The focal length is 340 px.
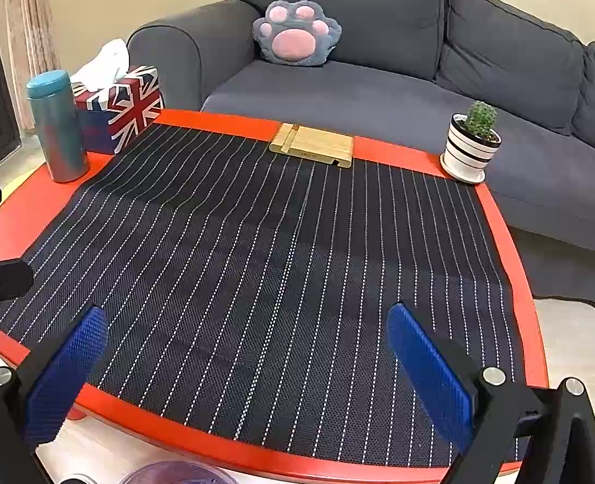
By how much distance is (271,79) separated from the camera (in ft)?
2.779

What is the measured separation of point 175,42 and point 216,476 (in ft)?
2.841

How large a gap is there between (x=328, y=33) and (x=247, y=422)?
1.044 m

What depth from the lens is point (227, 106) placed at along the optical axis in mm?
730

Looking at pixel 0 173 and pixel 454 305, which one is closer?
pixel 454 305

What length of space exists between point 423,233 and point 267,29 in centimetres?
85.9

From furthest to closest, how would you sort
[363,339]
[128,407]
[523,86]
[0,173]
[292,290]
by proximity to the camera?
[0,173]
[523,86]
[292,290]
[363,339]
[128,407]

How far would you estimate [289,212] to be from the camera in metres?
0.412

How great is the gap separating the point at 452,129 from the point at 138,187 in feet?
1.601

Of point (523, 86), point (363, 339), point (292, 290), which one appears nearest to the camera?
point (363, 339)

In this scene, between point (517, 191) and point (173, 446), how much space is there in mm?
839

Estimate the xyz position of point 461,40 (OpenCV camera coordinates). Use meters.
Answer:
(0.606, -0.668, 0.926)

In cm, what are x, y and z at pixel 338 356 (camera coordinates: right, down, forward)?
(3.9, 10.2, 28.9)

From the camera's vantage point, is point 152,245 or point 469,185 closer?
point 152,245

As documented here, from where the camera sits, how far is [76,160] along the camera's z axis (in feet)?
1.299

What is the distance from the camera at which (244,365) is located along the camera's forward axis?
271mm

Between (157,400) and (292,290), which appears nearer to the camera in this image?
(157,400)

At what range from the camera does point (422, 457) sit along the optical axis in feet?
0.742

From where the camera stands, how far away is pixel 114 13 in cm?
102.3

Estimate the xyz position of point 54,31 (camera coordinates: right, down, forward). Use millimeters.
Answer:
(-1012, -895, 947)

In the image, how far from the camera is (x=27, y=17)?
0.772m

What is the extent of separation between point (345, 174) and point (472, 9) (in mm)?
947

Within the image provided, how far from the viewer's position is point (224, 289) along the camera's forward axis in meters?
0.323
